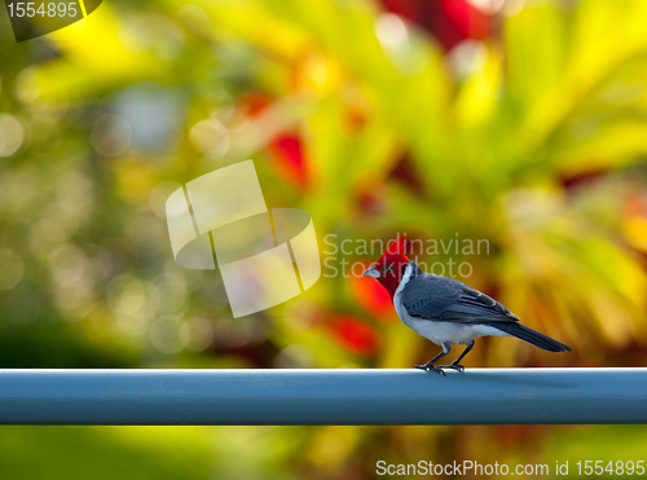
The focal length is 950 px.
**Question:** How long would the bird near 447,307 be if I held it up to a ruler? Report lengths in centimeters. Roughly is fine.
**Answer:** 18 cm

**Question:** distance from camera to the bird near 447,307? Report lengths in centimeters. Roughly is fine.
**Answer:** 76 cm

